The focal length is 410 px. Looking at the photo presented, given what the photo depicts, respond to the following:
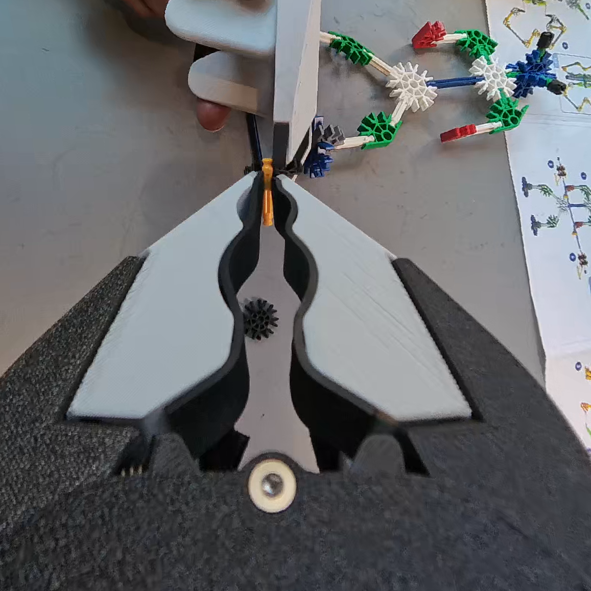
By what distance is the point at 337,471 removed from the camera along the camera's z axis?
0.872 ft

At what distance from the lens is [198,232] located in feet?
0.337

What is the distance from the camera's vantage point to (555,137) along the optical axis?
1.124 ft

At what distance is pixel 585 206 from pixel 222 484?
402 millimetres

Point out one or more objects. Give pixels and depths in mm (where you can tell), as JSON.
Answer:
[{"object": "rod-and-connector model", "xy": [439, 83], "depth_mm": 280}, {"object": "short orange rod", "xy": [267, 199]}]

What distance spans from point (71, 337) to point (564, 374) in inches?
14.13

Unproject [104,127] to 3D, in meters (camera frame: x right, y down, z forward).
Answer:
(-0.107, -0.095, 0.210)

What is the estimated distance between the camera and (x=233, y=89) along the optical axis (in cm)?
17.7

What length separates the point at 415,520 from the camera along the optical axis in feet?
0.182

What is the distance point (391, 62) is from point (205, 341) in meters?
0.287

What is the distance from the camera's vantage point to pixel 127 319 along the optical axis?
0.264ft

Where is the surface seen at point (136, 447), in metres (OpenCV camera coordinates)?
(-0.024, 0.021, 0.064)

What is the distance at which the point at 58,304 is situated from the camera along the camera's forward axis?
0.676 feet

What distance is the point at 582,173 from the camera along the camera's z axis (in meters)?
0.353
